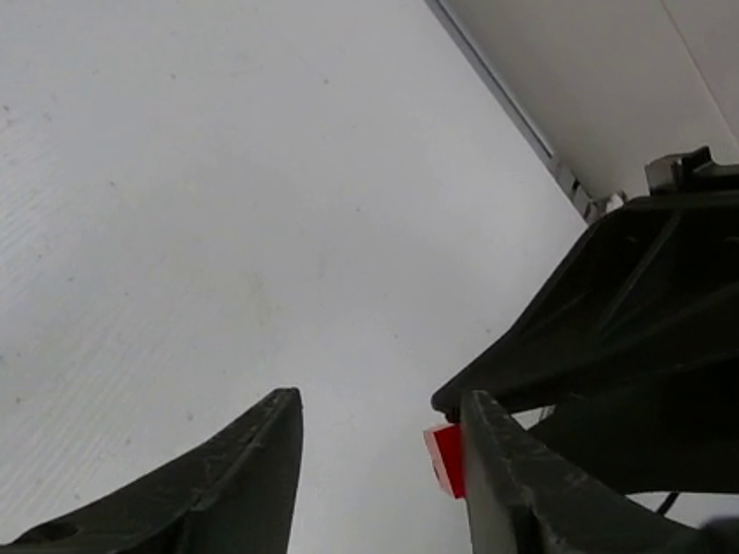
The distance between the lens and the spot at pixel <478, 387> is 15.3 cm.
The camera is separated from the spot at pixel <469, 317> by 53.5 cm.
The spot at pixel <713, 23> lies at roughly 61.2 cm from the camera.
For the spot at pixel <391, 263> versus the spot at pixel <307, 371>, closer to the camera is the spot at pixel <307, 371>.
